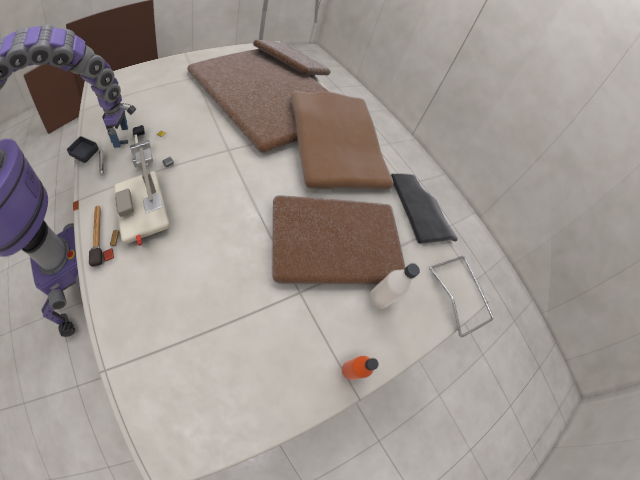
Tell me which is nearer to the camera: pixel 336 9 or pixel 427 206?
pixel 427 206

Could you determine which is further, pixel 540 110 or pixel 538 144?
pixel 538 144

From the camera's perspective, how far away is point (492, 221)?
7.038ft

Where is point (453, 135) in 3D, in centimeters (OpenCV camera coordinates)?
(112.2, -87.8, 219.6)

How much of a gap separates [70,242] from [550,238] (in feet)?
9.619

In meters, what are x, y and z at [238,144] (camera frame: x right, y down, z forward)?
(-0.312, -0.365, 1.058)

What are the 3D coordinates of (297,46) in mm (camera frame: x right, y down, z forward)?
(-281, -2421, 3132)

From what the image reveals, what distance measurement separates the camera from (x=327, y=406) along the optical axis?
0.681 m

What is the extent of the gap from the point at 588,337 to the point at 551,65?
78.07 inches

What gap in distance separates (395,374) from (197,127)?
3.740 feet

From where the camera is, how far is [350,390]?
2.342 ft

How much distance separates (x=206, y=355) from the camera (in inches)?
26.75

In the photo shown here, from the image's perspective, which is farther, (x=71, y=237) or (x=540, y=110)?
(x=540, y=110)

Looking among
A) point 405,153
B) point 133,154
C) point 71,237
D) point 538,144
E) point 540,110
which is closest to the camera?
point 133,154

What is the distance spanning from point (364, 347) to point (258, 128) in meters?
0.855

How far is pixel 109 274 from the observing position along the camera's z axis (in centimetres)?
70.9

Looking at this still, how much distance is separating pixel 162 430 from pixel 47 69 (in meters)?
2.695

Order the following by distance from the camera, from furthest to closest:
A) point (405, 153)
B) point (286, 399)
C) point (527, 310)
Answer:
point (405, 153) > point (527, 310) > point (286, 399)

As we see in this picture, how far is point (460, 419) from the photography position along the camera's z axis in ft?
4.574

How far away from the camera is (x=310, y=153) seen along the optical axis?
39.97 inches

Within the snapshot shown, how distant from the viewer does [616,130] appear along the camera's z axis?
102.4 cm

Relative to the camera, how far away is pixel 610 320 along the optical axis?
1327 mm

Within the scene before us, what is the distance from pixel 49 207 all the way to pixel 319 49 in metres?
3.384
